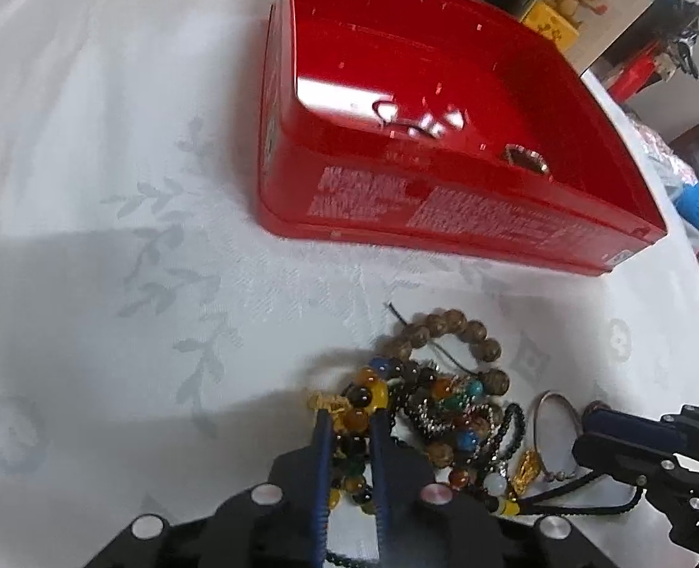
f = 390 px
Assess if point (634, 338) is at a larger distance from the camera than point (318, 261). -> Yes.
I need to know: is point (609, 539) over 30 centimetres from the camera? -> No.
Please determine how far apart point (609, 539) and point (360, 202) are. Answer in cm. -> 23.4 centimetres.
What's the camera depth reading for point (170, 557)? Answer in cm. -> 5.6 centimetres.
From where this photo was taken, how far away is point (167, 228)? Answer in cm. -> 15.0 centimetres.
